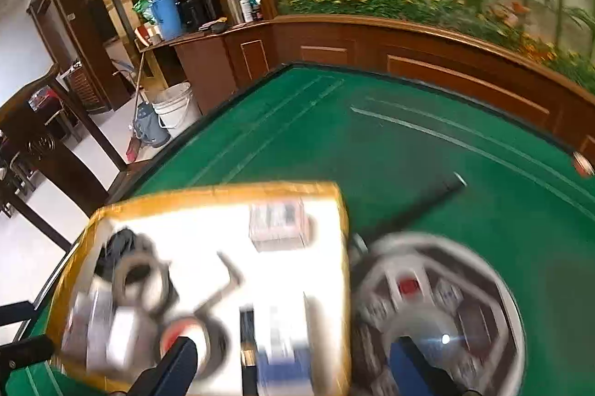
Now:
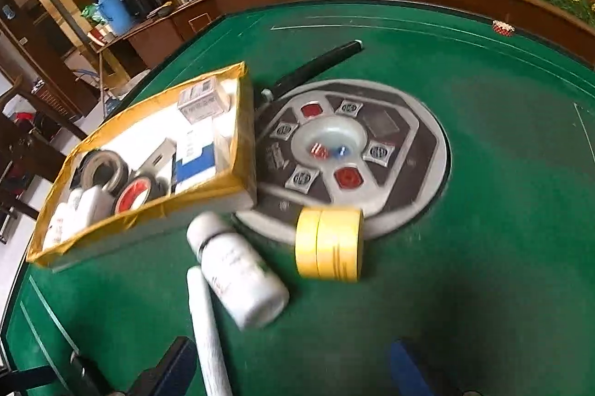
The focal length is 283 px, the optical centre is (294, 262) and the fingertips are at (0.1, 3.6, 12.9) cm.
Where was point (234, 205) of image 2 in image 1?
out of view
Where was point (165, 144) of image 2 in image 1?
[227, 278]
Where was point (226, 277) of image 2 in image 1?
out of view
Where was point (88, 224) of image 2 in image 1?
[127, 363]
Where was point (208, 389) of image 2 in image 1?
out of view
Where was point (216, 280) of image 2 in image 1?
out of view
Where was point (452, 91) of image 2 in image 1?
[536, 277]
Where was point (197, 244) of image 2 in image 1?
out of view
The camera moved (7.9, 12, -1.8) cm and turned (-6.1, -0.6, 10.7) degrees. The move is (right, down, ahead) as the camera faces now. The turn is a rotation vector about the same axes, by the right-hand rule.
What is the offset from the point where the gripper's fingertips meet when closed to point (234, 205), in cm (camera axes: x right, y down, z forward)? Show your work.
In image 1: out of view, so can't triangulate
Depth by eye ≈ 19.9 cm
Right of the camera = (x - centre x) * depth / focal length = (234 - 294) * 19.9 / 283 = -4.2 cm
Down from the camera = (y - centre y) * depth / focal length = (205 - 262) * 19.9 / 283 = -4.0 cm
Offset = (right, down, depth) - fingertips = (-4.2, -4.0, 19.9) - (0.1, 3.6, 12.9) = (-4.3, -7.6, 7.0) cm
Between the fingers? no
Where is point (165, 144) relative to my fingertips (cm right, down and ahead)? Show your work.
In image 1: (227, 278)
Lens distortion: too large to triangulate
Depth by eye ≈ 25.1 cm
Right of the camera ≈ -13.2 cm
Down from the camera ≈ -12.1 cm
Offset = (right, down, depth) - fingertips = (-13.2, -12.1, 25.1) - (0.1, 3.6, 12.9) = (-13.3, -15.7, 12.2) cm
Between the fingers? no
